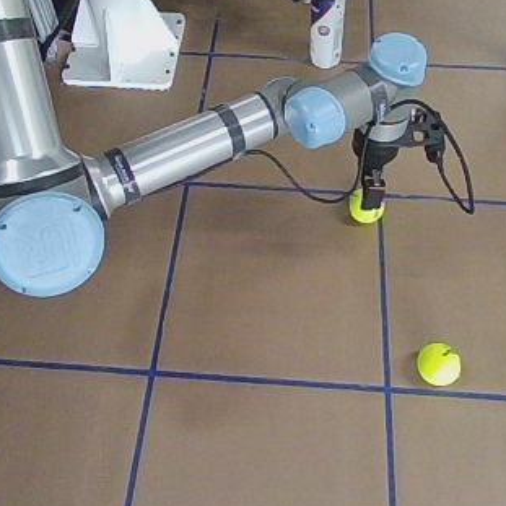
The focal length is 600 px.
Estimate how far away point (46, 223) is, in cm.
60.7
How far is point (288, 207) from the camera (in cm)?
121.8
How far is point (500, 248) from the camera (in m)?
1.164
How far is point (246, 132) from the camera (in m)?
0.854
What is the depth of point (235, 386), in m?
1.009
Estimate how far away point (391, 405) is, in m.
0.991
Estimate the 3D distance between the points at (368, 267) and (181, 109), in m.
0.566
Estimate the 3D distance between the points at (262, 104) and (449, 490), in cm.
64.7
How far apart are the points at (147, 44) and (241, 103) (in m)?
0.658
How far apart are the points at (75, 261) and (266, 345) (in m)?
0.499
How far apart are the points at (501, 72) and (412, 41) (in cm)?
76.6
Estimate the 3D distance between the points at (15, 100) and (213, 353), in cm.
59.2
